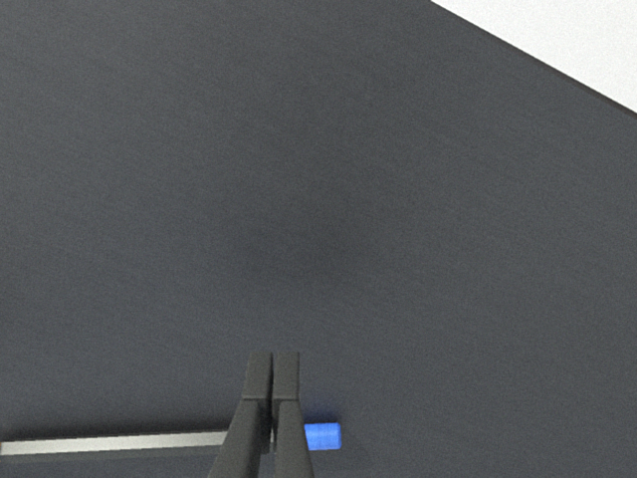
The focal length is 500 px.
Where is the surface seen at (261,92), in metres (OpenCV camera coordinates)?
(-0.017, -0.044, 0.150)

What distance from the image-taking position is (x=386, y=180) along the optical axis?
0.16 meters

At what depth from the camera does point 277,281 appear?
0.17m

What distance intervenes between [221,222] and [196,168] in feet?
0.06

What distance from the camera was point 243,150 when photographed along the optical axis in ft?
0.52

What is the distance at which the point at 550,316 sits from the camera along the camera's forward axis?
0.18 metres

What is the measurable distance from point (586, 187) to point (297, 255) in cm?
9.7

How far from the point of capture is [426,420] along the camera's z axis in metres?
0.20

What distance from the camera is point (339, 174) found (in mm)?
160

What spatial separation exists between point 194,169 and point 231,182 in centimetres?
1.2

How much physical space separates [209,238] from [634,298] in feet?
0.49

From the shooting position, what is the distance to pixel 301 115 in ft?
0.50

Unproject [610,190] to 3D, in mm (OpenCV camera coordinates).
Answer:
(94, -16, 162)

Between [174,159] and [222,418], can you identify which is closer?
[174,159]

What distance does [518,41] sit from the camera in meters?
0.94
